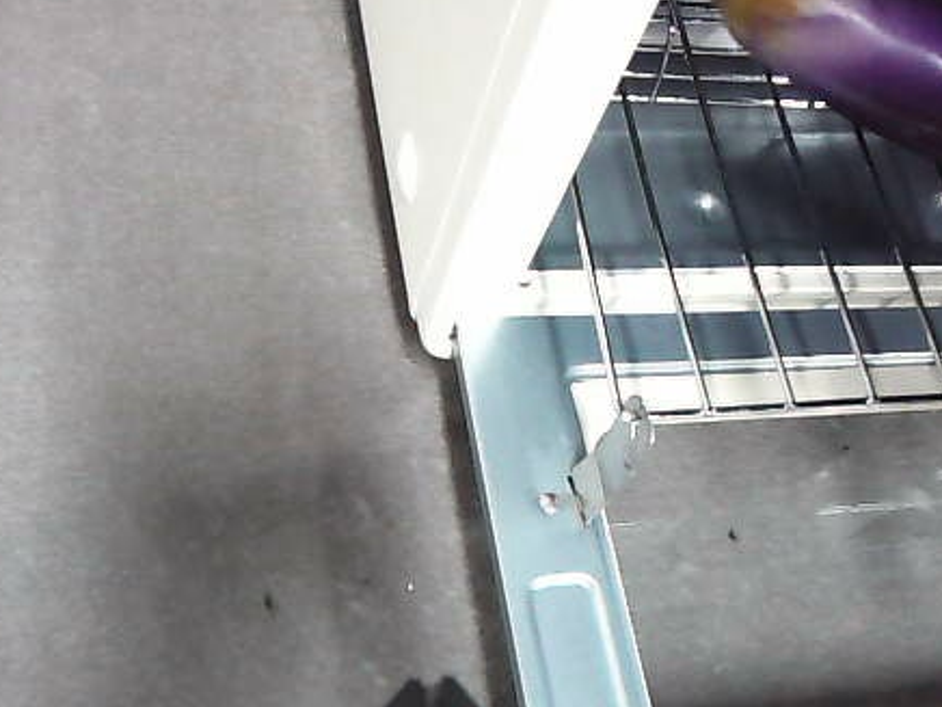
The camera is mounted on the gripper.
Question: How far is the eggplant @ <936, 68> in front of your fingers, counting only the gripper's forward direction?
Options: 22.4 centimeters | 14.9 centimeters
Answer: 14.9 centimeters

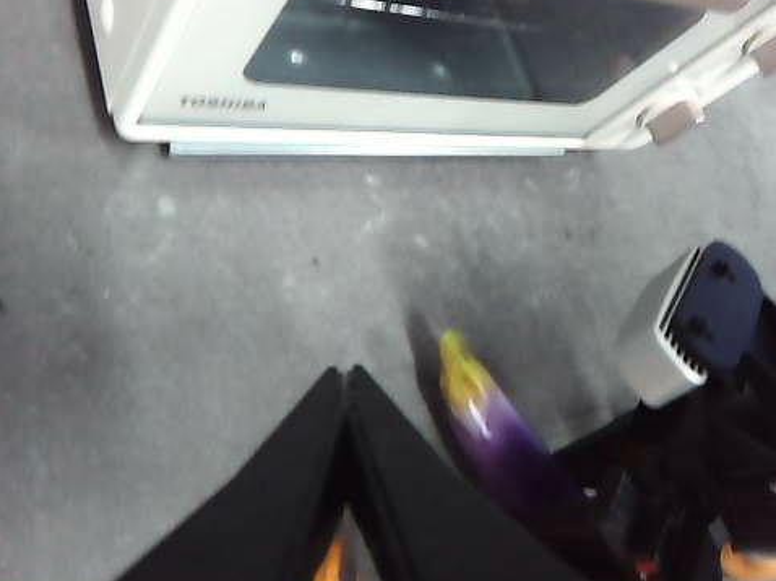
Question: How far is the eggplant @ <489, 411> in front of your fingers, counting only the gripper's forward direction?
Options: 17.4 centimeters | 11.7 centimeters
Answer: 17.4 centimeters

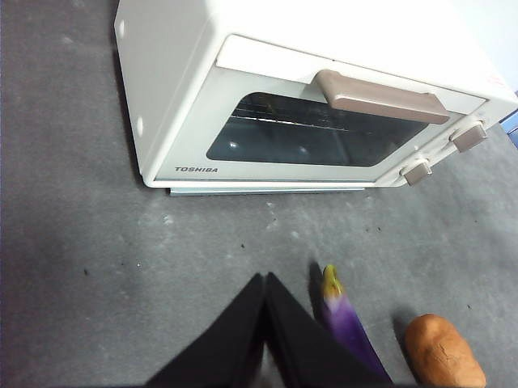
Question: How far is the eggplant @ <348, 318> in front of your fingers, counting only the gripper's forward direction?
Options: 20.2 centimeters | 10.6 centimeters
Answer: 20.2 centimeters

